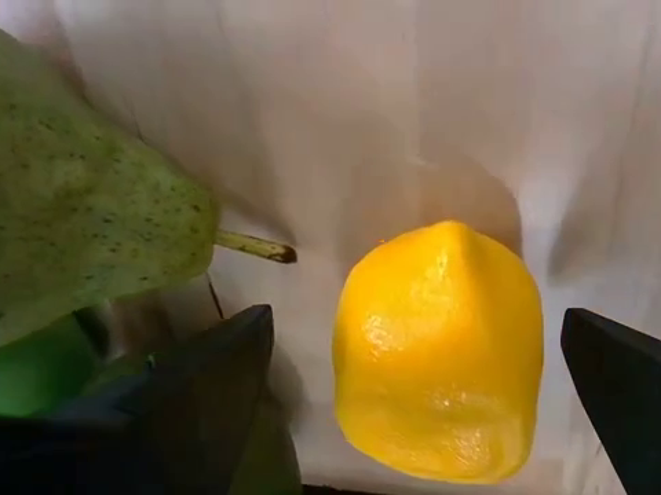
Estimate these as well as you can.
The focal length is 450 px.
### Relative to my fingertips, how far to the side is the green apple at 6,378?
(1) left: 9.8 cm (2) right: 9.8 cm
1

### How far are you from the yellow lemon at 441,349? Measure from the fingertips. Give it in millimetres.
18 mm

